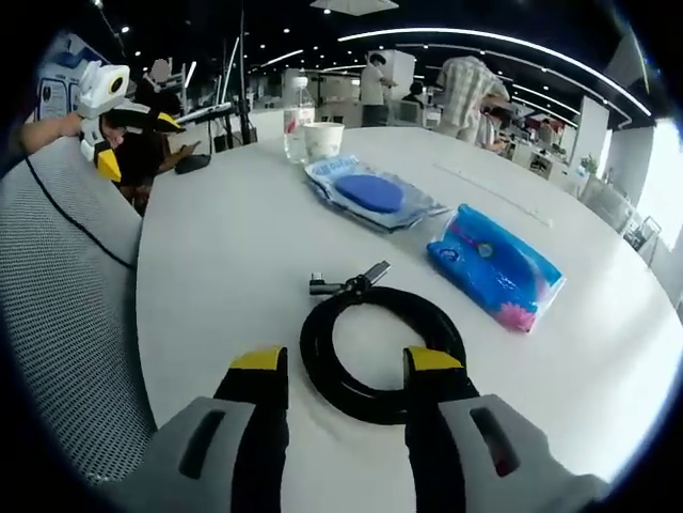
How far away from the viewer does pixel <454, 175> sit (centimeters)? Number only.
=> 42.8
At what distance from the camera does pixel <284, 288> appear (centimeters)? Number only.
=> 17.8
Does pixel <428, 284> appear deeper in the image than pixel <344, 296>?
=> yes
